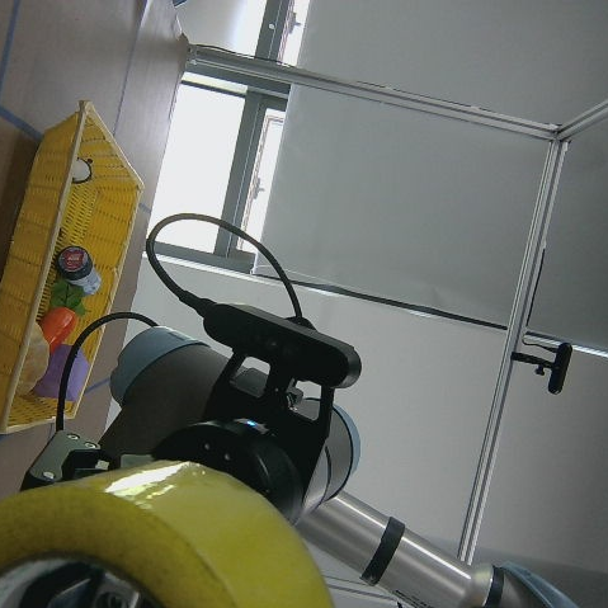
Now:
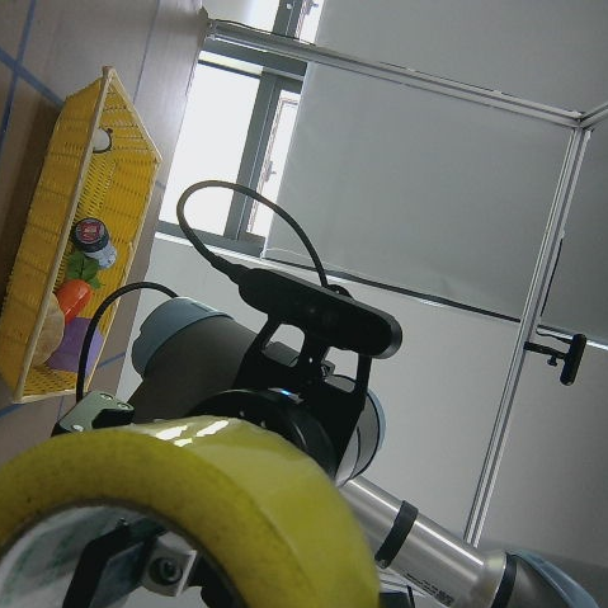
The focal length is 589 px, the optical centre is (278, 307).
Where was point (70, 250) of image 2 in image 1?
[54, 279]
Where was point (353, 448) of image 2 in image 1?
[322, 473]
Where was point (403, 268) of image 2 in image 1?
[392, 280]
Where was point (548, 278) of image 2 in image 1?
[533, 288]
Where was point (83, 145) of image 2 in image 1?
[62, 177]
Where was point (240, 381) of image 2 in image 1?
[209, 412]
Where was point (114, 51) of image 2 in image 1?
[93, 82]
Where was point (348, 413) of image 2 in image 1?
[313, 441]
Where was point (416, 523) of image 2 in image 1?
[404, 539]
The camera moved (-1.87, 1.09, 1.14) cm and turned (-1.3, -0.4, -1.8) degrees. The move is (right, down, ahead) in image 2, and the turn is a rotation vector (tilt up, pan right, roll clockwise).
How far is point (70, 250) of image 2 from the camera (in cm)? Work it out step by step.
Same point in image 1: (54, 279)
Lens distortion: small
Corrected for the turn = (54, 279) rotated by (1.3, 0.4, 1.8) degrees = (60, 259)
Shift in x = 60 - 70 = -10 px
Pixels from centre = 60 - 278 = -218 px
Depth = (focal length × move right - pixels from centre × move ahead) / shift = (589 × (-1.87) - (-218) × 1.14) / (-10) = (-1101.43 - (-248.52)) / (-10) = -852.91 / (-10) = 85.3 cm
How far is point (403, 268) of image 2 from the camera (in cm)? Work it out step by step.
Same point in image 1: (392, 280)
Lens distortion: small
Corrected for the turn = (392, 280) rotated by (1.3, 0.4, 1.8) degrees = (397, 270)
Shift in x = 397 - 403 = -6 px, too small to triangulate
Depth by eye ≈ 267.4 cm
